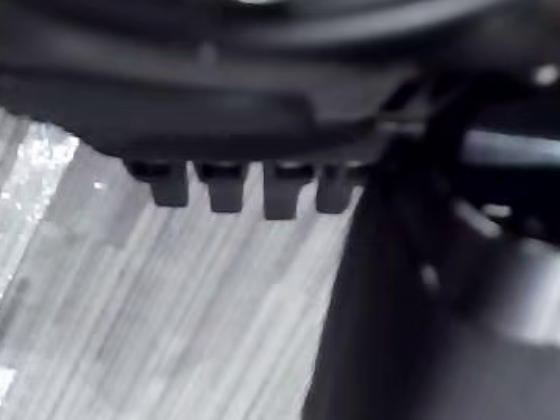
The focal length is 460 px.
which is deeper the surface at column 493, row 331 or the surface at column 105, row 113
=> The surface at column 105, row 113.
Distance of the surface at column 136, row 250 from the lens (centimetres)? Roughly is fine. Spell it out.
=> Sixty-seven centimetres.
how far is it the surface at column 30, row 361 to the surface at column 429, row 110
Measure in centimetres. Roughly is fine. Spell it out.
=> Seventy-two centimetres.
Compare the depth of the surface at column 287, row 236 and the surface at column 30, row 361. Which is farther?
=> The surface at column 287, row 236.
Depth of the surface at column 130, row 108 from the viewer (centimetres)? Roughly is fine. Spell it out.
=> Six centimetres.
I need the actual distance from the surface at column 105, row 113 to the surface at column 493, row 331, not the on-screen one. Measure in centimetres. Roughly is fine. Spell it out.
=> Five centimetres.
